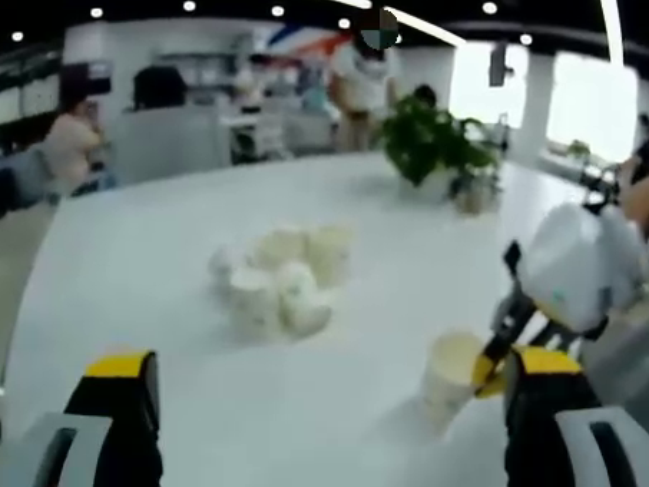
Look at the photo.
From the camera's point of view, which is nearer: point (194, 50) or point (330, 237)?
point (330, 237)
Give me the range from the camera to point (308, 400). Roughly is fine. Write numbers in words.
thirty centimetres
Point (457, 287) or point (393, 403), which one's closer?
point (393, 403)
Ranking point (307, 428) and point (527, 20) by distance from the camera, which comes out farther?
point (527, 20)
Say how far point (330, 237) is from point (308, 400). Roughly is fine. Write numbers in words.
twenty-five centimetres
